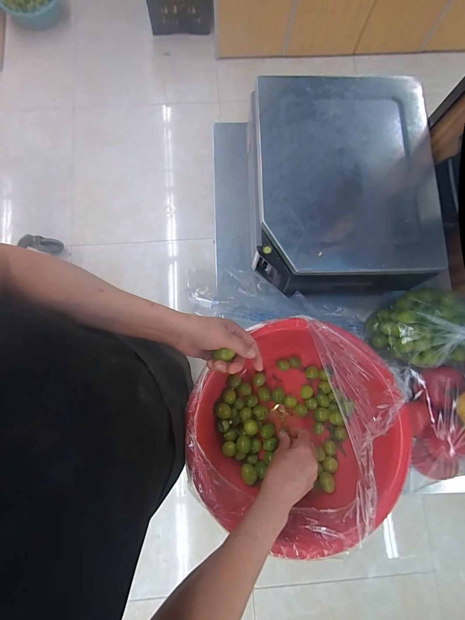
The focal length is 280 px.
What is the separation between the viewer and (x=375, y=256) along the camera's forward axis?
444mm

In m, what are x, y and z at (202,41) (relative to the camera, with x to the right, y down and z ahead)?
(-0.167, -1.518, 1.580)

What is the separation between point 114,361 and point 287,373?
35.5cm

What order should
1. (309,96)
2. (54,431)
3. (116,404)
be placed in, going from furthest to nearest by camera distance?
(309,96) → (116,404) → (54,431)

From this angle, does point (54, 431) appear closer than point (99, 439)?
Yes

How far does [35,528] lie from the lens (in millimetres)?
169

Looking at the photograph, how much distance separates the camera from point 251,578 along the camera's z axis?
338 mm

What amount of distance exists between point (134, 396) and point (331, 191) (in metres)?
0.421

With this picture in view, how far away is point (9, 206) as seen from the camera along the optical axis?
4.600ft

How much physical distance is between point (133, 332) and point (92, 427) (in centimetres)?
17.2

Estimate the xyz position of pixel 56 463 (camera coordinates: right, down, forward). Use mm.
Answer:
(-122, 106, 193)

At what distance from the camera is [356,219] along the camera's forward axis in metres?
0.451

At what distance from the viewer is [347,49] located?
1.599 m

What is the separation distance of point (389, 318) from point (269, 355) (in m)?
0.239

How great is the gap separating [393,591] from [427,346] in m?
1.350

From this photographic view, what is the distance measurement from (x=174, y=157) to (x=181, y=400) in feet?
4.877

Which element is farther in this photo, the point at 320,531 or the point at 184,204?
the point at 184,204

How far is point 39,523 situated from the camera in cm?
17.2

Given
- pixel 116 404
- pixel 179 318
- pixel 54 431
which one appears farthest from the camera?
pixel 179 318

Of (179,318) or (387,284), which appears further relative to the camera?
(387,284)

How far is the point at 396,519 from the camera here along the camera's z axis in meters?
1.232

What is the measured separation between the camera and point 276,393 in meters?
0.533

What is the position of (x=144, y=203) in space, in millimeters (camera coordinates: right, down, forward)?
(-461, -557, 1465)
